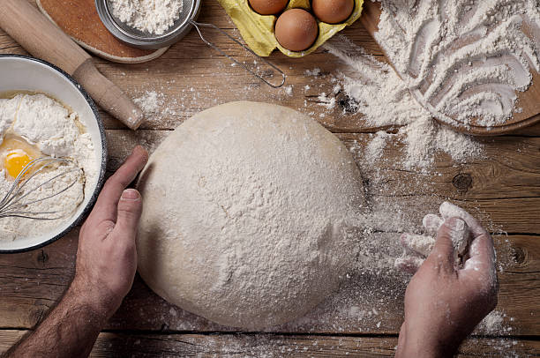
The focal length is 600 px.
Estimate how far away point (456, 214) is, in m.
0.65
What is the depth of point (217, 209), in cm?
61.7
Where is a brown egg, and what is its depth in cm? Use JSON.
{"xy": [296, 29], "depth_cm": 64.7}
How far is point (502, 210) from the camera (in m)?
0.70
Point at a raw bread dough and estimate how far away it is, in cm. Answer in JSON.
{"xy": [248, 214], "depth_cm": 61.7}
